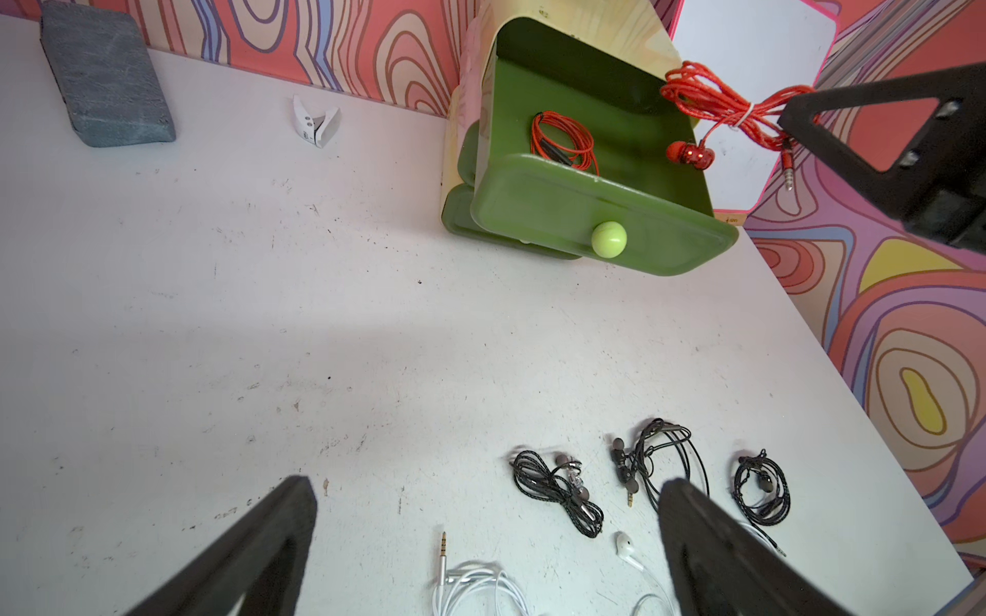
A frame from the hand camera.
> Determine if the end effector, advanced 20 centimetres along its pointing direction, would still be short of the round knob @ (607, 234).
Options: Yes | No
No
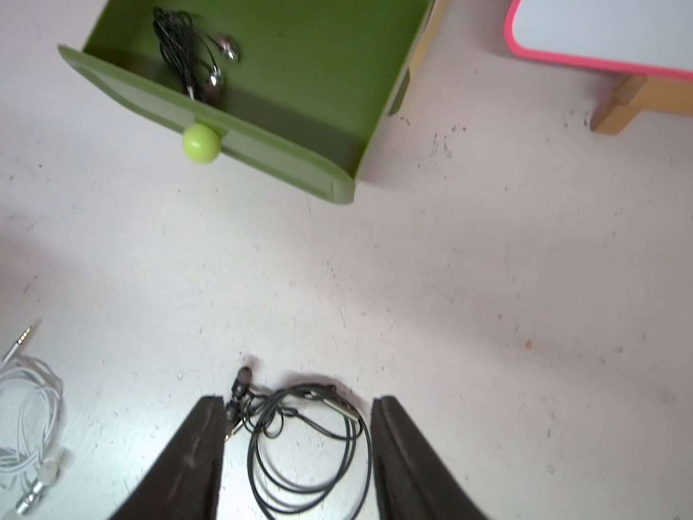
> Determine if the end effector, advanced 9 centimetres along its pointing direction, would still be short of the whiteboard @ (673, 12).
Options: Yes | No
Yes
